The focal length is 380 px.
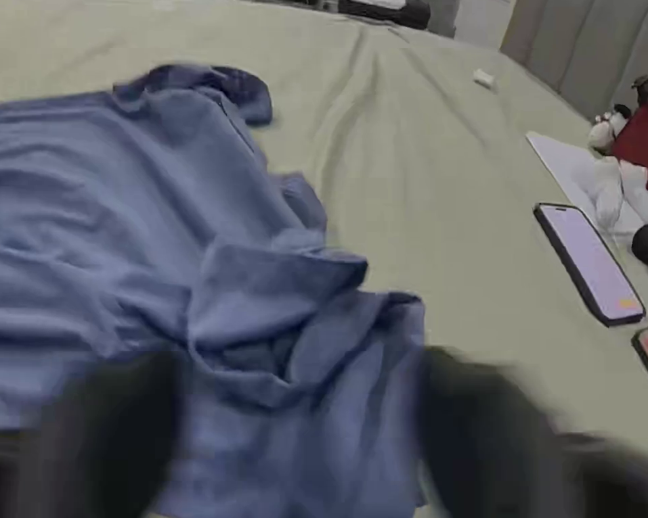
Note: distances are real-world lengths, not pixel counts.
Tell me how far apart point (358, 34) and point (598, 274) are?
0.694 m

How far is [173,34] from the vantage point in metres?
0.547

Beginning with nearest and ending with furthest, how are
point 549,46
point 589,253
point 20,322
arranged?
1. point 20,322
2. point 589,253
3. point 549,46

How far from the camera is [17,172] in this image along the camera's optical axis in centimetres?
24.1

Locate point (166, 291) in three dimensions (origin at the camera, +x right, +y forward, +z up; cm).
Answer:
(-9.0, 21.3, -2.1)

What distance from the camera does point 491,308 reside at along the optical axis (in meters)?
0.282

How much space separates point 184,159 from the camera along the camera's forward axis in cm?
29.9

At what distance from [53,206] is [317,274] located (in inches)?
8.02

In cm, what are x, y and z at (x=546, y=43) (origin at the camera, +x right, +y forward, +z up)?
(59.2, 78.2, 52.3)

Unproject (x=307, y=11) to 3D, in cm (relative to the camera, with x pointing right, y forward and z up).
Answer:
(-3.8, 84.2, 63.0)

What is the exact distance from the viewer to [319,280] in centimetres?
20.8

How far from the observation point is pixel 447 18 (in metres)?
2.647

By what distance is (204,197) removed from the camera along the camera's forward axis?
0.898 feet

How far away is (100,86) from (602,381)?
593 mm

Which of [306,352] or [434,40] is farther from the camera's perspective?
[434,40]

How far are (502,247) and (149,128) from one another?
34.7 cm

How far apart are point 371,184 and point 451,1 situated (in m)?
3.146

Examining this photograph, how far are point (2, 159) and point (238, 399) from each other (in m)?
0.289

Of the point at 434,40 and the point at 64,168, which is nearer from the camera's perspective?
the point at 64,168

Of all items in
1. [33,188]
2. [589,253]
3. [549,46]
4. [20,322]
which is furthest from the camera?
[549,46]

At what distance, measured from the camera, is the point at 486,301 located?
0.286 metres

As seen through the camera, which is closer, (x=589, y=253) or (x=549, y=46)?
(x=589, y=253)

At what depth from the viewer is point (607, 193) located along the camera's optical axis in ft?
1.355
